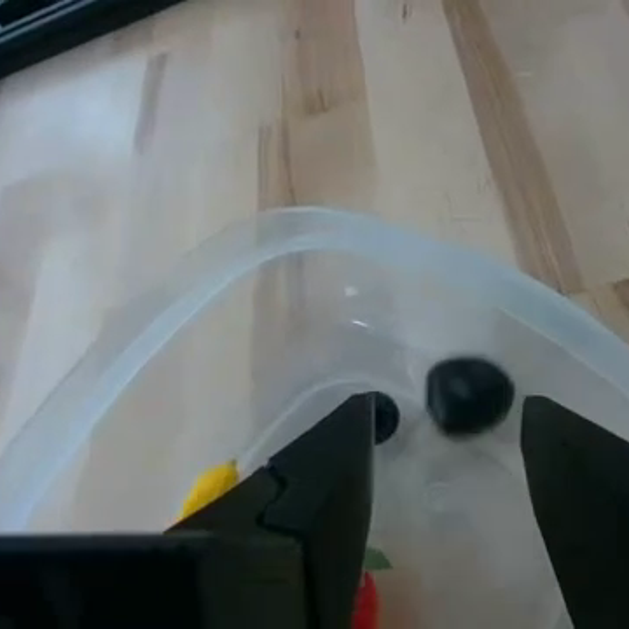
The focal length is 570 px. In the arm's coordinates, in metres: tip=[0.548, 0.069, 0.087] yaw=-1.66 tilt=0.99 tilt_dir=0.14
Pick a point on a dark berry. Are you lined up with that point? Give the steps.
Dark berry: at (470, 393)
Where the gripper would land if it went straight down: (506, 506)
Gap right in the image ≈ -0.003 m
Gap up in the image ≈ 0.028 m
Image right, in the arm's axes = (cos(yaw), sin(yaw)) = (cos(-1.66), sin(-1.66)) = (-0.089, -0.996)
Image up, in the arm's axes = (-sin(yaw), cos(yaw)) = (0.996, -0.089)
Move = gap right × image right + gap up × image up = -0.003 × (-0.089, -0.996) + 0.028 × (0.996, -0.089) = (0.028, 0.000) m
Target = tip + move = (0.548, 0.069) + (0.028, 0.000) = (0.576, 0.069) m
Distance to move = √(0.028² + 0.000²) = 0.028 m
Lined up (within 0.02 m)? 0.028 ≥ 0.02, so no
